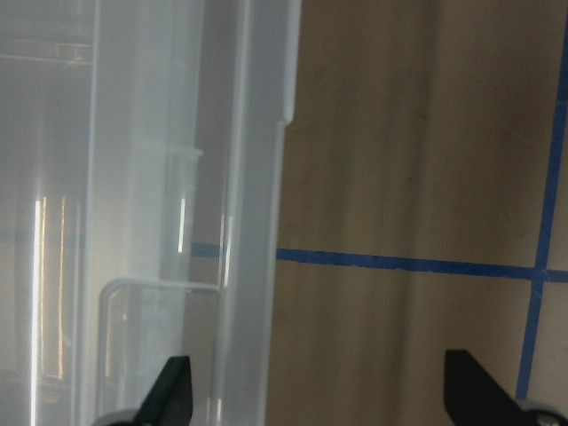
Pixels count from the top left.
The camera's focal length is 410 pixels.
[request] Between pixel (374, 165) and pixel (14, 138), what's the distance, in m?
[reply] roughly 0.258m
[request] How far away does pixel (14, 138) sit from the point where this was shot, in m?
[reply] roughly 0.284m
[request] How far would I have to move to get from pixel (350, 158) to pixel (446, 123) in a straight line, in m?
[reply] roughly 0.079m
